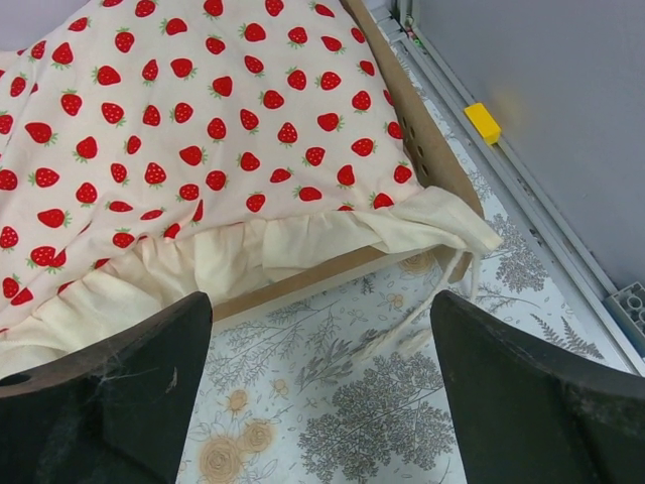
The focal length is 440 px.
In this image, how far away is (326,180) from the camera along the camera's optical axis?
1.155ft

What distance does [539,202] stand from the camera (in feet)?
1.642

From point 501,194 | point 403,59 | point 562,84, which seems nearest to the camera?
point 562,84

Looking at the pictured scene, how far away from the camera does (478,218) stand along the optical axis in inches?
12.11

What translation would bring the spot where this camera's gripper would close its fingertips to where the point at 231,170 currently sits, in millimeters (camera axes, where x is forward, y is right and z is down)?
(195, -71, -76)

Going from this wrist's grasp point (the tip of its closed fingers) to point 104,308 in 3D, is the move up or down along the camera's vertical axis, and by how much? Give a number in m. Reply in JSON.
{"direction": "down", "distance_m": 0.029}

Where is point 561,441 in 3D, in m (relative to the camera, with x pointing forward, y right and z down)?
(0.067, 0.037, 0.031)

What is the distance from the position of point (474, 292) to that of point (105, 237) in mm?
329

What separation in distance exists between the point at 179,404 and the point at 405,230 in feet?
0.780

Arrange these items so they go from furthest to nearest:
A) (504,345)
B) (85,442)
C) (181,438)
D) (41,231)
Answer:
1. (41,231)
2. (181,438)
3. (504,345)
4. (85,442)

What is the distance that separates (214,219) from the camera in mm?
341

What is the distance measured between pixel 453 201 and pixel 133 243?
0.803ft

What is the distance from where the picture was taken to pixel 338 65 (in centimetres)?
36.1

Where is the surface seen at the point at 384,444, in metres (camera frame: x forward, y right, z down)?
(0.396, 0.057, 0.186)

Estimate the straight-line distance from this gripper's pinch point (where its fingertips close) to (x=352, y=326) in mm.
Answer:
303

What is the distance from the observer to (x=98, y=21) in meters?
0.347

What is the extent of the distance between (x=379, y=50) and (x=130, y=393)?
1.215 ft

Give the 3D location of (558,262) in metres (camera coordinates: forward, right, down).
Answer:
(0.448, 0.244, 0.021)

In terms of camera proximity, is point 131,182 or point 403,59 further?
point 403,59

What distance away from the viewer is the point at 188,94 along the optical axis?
0.340m

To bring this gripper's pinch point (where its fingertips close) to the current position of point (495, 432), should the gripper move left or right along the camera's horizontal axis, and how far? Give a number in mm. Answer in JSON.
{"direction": "right", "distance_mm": 38}

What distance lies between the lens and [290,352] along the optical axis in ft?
1.450

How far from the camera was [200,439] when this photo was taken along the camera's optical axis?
42.0 centimetres

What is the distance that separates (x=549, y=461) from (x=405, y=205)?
271 millimetres

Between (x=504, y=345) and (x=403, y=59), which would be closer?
(x=504, y=345)

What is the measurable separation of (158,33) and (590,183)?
42.4cm

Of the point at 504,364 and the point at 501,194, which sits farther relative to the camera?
the point at 501,194
